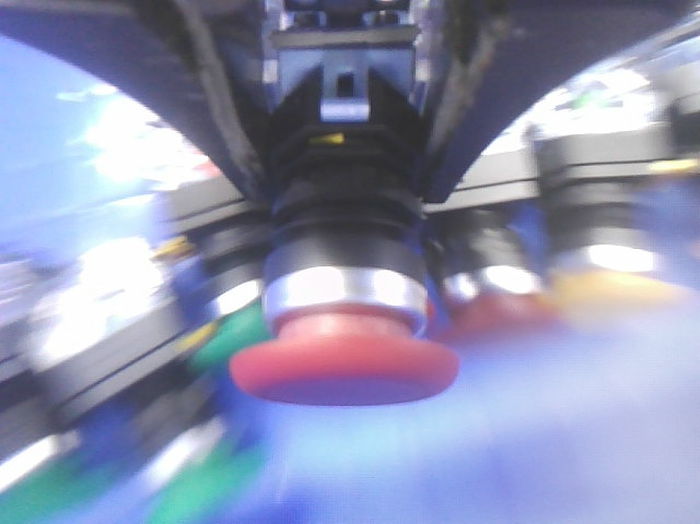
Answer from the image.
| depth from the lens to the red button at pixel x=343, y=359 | 8.9 cm. |
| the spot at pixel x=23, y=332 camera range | 16.0 cm. |
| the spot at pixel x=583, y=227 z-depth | 15.5 cm. |
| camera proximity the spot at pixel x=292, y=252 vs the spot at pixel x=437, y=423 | The spot at pixel x=292, y=252. |
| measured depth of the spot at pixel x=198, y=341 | 15.8 cm. |
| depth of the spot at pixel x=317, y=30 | 7.2 cm. |
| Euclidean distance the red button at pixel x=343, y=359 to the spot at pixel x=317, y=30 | 4.9 cm. |
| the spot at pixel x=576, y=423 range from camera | 17.2 cm. |
